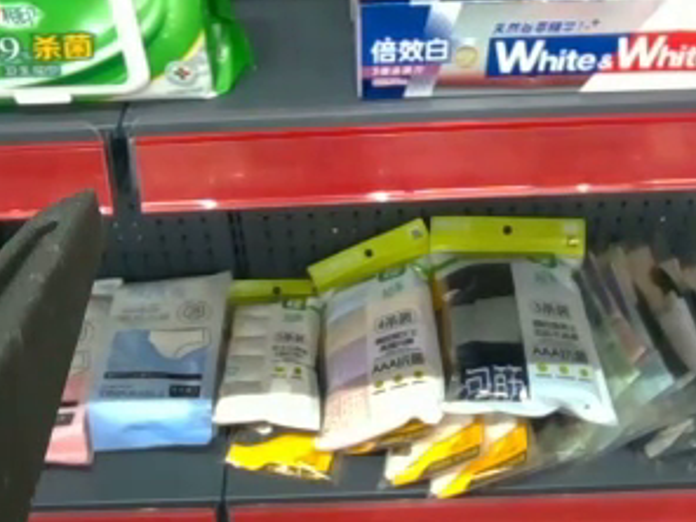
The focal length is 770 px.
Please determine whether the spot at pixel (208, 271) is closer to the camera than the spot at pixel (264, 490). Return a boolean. false
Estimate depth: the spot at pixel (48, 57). Maybe 388mm.
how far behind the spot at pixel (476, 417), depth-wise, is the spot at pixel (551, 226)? Estimated 124mm.
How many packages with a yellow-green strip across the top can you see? Three
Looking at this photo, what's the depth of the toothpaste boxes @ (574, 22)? 387mm or so.
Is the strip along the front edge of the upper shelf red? Yes, it is red
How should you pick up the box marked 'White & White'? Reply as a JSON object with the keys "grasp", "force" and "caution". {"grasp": "pinch it across two opposite faces near the middle", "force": "light to moderate", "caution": "avoid crushing the box or bumping the shelf"}
